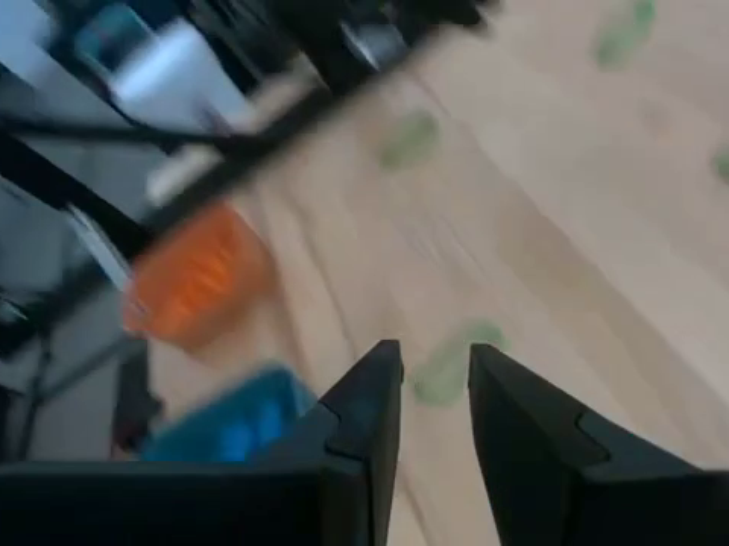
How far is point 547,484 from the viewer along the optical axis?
0.065 meters

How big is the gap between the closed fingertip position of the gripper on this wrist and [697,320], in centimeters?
25.4

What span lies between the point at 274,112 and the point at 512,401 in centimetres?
67.1

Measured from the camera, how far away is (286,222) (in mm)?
562

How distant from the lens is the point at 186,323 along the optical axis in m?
0.505

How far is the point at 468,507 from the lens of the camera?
29.8 centimetres

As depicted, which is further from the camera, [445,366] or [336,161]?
[336,161]

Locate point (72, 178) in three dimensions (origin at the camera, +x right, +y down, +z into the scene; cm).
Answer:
(-34.7, -11.3, 60.3)

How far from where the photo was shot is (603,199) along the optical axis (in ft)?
1.184

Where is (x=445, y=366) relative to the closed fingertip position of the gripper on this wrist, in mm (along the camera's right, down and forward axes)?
(43, 49, 250)

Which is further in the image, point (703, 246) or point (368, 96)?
point (368, 96)

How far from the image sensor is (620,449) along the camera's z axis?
0.198 ft

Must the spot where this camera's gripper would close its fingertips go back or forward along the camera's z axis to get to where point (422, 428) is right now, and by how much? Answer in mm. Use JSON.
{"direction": "forward", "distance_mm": 233}

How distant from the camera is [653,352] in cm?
28.8

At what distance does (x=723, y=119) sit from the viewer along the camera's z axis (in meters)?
0.343

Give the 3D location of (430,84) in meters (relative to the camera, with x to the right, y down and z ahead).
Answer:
(0.076, -0.216, 0.559)

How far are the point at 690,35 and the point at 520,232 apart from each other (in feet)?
0.744

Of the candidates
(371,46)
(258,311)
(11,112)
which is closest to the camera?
(258,311)

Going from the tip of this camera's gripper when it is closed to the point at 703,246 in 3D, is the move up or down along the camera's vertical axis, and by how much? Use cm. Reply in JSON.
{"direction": "up", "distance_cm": 3.6}

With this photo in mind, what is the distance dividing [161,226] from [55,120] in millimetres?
178

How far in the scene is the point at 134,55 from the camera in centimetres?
238.5

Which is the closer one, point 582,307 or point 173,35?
point 582,307

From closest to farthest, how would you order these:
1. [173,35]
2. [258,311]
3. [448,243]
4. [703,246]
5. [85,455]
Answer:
[703,246] < [448,243] < [258,311] < [85,455] < [173,35]

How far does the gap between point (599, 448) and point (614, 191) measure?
349mm

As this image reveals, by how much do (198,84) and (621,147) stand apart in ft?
7.053

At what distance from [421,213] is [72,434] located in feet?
6.954

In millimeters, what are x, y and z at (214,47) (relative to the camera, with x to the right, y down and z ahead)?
(-724, -1097, 2434)
